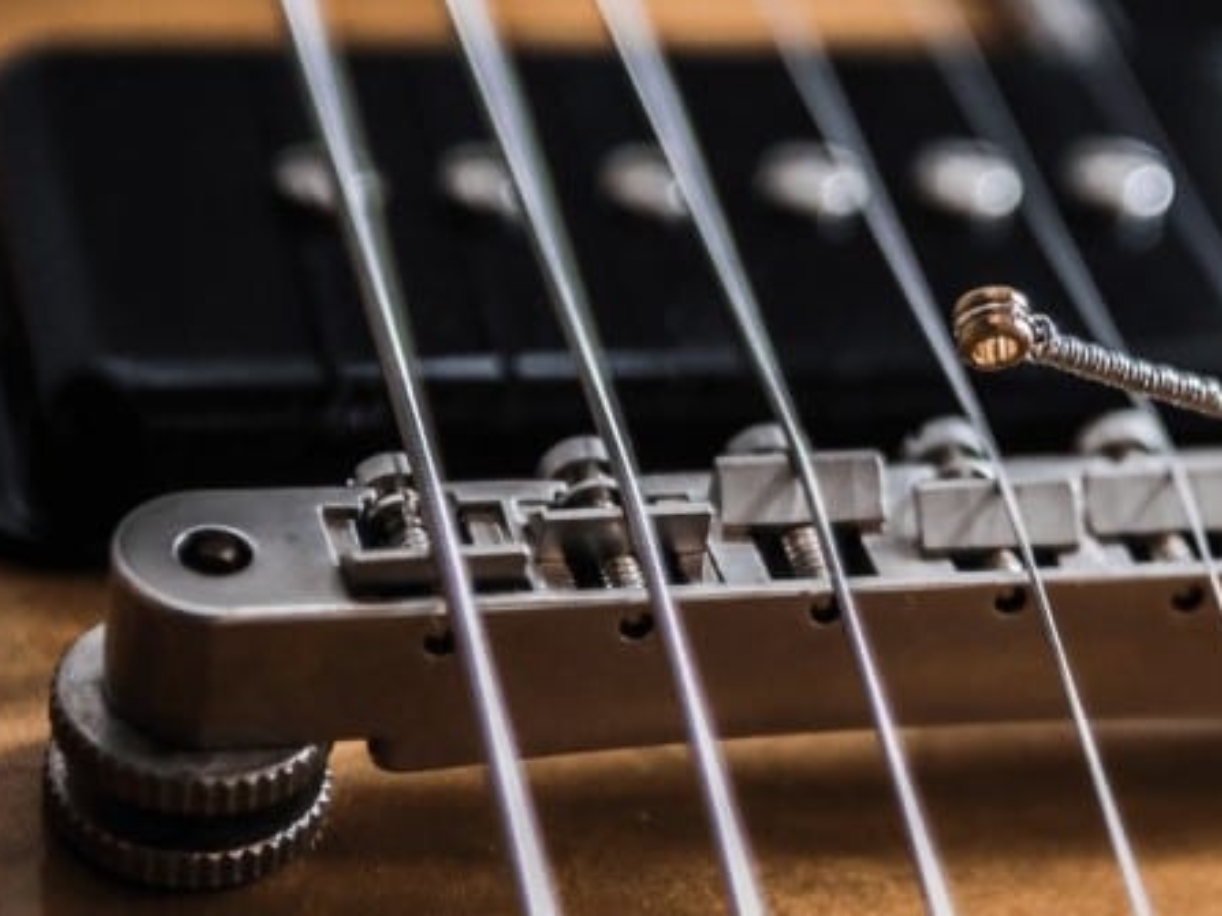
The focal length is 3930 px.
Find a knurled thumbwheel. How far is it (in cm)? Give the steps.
Position in the image: (170, 791)
Edge pixels: (50, 745), (310, 846)
Span in pixels = √((310 − 50)² + (846 − 745)²) = 279 px
Physical span ≈ 1.5 cm
Depth = focal length × physical span / span in pixels = 3930 × 1.5 / 279 = 21.1 cm
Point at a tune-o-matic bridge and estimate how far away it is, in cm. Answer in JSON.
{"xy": [772, 643], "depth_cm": 21.8}
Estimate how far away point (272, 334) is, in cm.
23.5
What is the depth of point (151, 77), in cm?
25.6
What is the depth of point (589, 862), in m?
0.219
